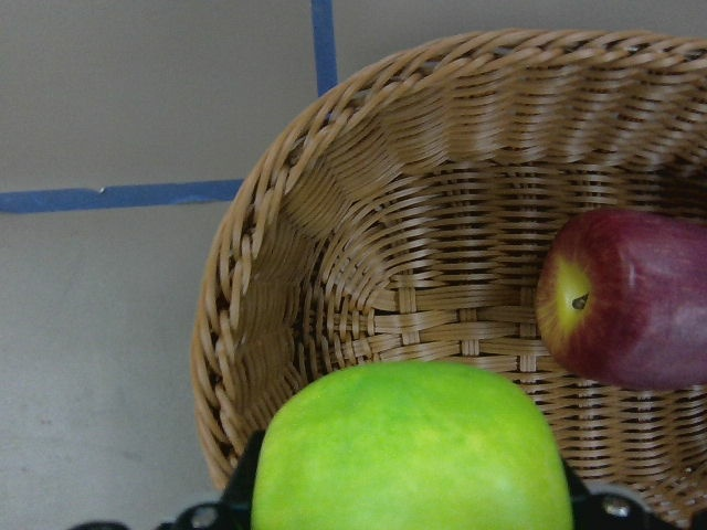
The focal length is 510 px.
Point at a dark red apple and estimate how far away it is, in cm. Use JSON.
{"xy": [622, 295], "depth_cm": 18.6}
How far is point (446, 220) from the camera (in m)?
0.238
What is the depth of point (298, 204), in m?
0.190
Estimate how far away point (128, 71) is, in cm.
22.9
